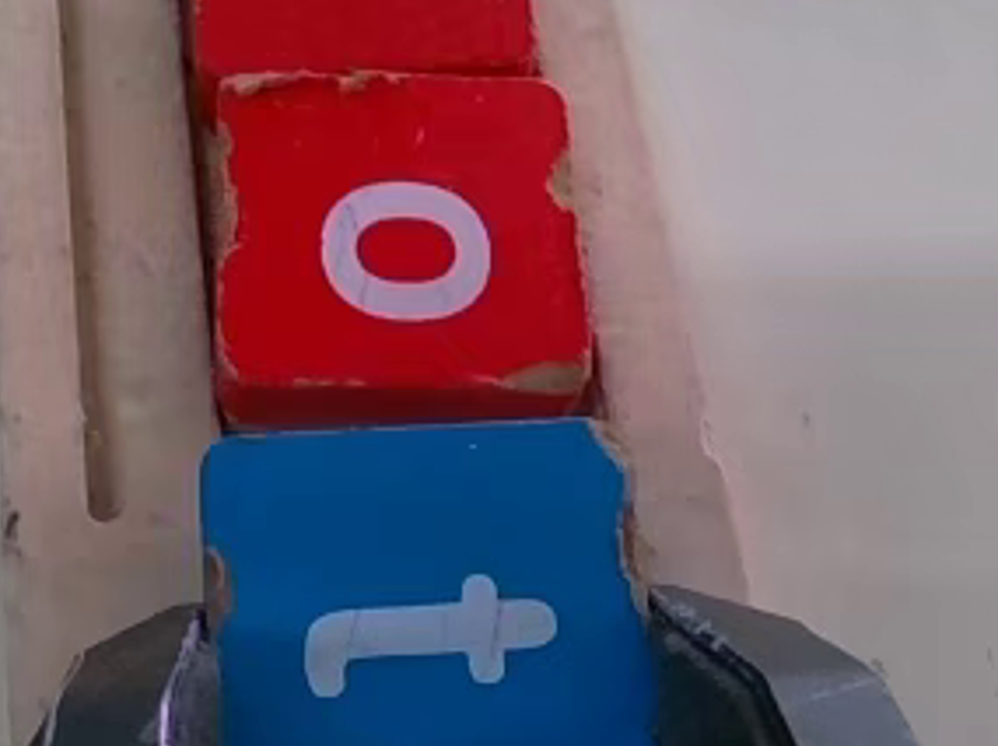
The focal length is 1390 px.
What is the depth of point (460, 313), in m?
0.11
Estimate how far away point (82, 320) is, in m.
0.12
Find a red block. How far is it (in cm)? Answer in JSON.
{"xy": [397, 232], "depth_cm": 11.4}
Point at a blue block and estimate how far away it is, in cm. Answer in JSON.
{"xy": [418, 593], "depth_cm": 9.9}
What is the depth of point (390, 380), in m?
0.11
